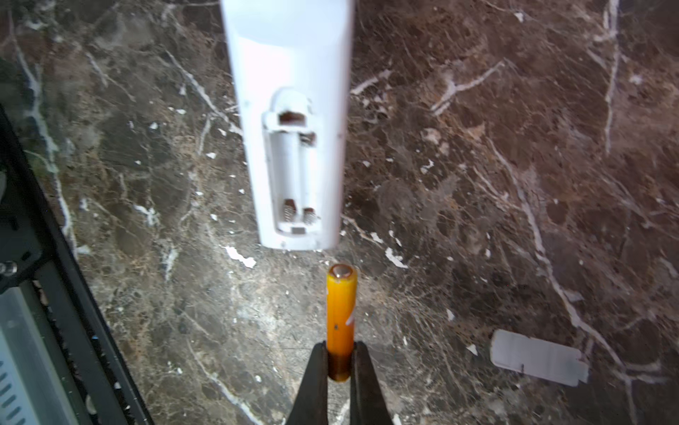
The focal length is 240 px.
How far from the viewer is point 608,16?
196 millimetres

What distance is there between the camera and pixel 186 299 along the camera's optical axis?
0.215 m

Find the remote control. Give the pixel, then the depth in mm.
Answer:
[290,121], 102 mm

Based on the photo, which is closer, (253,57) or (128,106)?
(253,57)

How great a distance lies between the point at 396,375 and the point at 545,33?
0.960 ft

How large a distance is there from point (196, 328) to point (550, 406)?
0.287m

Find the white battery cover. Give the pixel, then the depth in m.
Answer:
(538, 362), 0.176 m

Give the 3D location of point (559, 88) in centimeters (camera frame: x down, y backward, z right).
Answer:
(-10.2, -19.5, 18.3)

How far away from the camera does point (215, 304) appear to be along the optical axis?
0.211m

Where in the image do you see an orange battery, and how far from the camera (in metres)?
(340, 313), 0.079 metres

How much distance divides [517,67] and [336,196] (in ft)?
0.668

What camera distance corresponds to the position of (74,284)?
0.752ft

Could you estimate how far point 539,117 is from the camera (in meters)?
0.195

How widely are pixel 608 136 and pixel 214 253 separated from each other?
13.32 inches

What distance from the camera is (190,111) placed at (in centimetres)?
23.3

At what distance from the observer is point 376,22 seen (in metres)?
0.219

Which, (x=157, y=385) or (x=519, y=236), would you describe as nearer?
(x=519, y=236)

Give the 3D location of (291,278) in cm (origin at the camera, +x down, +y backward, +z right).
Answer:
(4.7, -20.6, -3.9)

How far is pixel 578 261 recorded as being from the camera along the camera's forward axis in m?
0.182

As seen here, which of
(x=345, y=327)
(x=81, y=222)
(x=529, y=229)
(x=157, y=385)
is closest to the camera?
(x=345, y=327)
